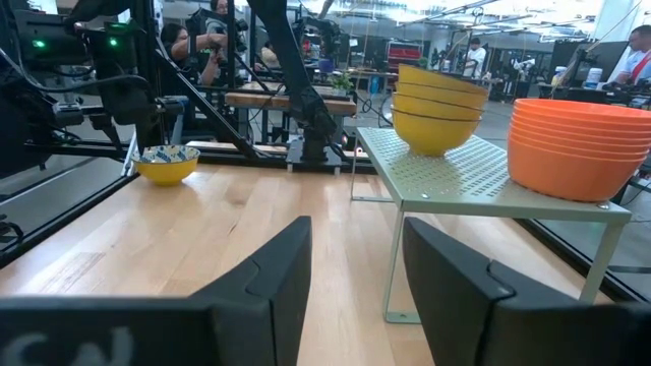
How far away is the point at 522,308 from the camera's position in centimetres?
5.4

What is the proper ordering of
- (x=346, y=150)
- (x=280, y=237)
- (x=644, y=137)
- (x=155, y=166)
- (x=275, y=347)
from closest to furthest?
(x=275, y=347) < (x=280, y=237) < (x=644, y=137) < (x=155, y=166) < (x=346, y=150)

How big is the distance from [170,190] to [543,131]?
584 mm

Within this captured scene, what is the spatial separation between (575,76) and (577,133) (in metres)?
3.701

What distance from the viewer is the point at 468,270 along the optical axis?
0.069 meters

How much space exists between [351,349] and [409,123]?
0.280 m

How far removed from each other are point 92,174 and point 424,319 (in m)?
0.788

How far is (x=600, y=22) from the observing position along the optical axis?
350.7 cm

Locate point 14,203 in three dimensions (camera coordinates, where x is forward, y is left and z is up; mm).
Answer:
(530, 506, -34)

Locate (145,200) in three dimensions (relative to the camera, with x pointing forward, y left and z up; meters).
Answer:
(0.561, 0.307, -0.031)

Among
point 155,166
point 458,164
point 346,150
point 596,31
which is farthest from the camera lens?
point 596,31

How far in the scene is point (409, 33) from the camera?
3.526m

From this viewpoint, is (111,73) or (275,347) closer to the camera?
(275,347)

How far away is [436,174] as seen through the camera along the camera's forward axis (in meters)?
0.371

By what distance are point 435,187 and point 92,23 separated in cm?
52.8

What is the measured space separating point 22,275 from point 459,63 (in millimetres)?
4151

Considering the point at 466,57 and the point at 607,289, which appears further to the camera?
the point at 466,57

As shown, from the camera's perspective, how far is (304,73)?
667 millimetres

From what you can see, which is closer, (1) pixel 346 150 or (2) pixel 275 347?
(2) pixel 275 347

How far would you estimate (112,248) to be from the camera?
424 millimetres

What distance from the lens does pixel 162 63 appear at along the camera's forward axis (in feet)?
2.184

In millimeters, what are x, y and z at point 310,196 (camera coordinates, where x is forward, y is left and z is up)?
(634, 26, -26)

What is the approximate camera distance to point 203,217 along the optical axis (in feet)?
1.711
